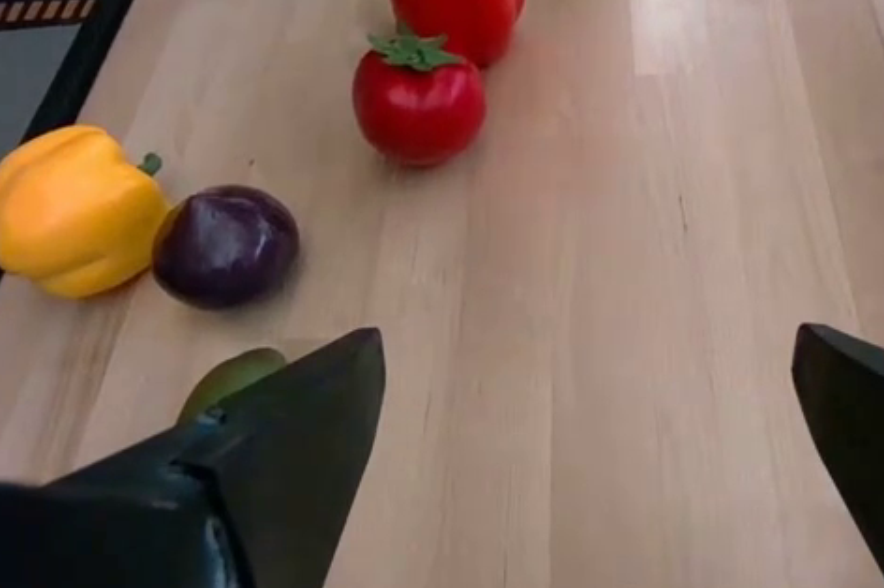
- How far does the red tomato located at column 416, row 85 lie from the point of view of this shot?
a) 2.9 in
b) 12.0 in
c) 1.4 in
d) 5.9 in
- b)
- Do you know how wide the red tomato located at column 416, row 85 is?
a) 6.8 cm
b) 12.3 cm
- a)
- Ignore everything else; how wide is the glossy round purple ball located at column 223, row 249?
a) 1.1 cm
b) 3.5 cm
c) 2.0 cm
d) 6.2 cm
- d)
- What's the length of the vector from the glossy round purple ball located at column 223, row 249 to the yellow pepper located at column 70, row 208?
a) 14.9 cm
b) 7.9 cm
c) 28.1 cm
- b)
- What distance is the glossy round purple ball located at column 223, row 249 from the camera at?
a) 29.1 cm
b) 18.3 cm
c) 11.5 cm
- a)
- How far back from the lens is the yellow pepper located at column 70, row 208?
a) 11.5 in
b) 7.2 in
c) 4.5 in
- a)
